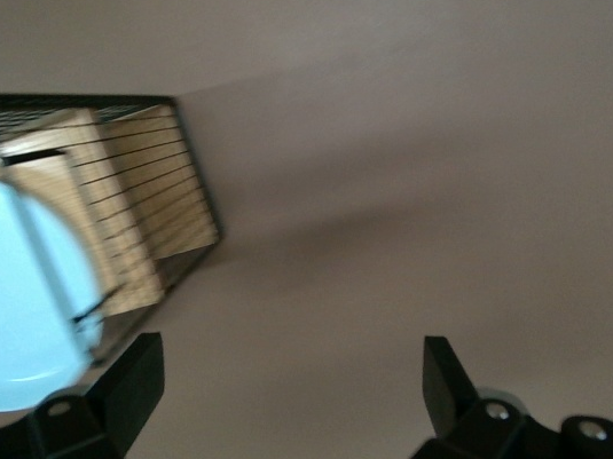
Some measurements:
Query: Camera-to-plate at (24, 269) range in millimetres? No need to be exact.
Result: 324 millimeters.
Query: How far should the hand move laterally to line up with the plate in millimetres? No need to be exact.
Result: 211 millimeters left.
